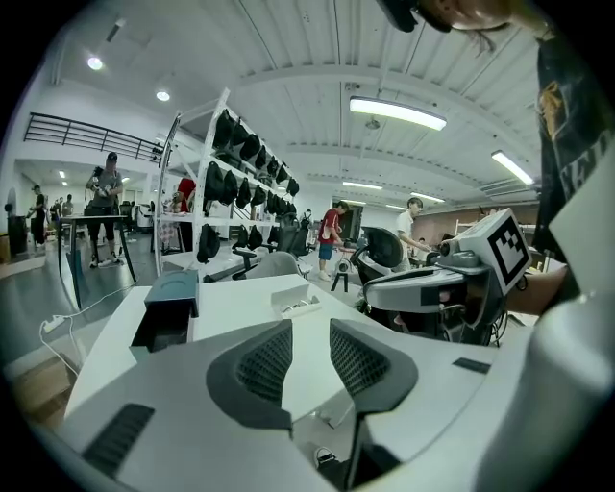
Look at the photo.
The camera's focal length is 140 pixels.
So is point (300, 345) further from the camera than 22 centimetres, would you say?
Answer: Yes.
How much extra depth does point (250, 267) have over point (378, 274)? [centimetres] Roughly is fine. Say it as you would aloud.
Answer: Seventy-seven centimetres.
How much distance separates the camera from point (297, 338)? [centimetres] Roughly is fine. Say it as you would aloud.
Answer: Thirty-five centimetres.
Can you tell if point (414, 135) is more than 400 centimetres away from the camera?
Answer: No.
